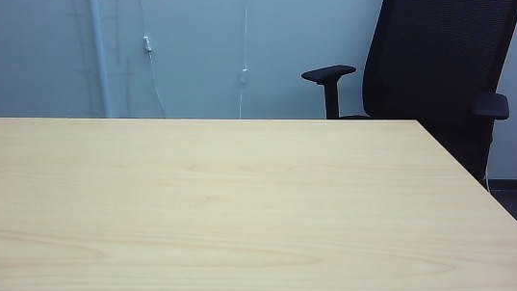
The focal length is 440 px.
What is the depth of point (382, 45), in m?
1.693
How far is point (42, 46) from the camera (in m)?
1.977
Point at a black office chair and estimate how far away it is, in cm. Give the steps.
Pixel: (446, 39)
Endpoints: (373, 40), (504, 58)
Apparent size = √((504 - 373)² + (58 - 40)²) = 132 px
Physical size ≈ 45.4 cm
Depth = focal length × physical size / apparent size = 440 × 45.4 / 132 = 151.3 cm
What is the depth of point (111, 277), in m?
0.377
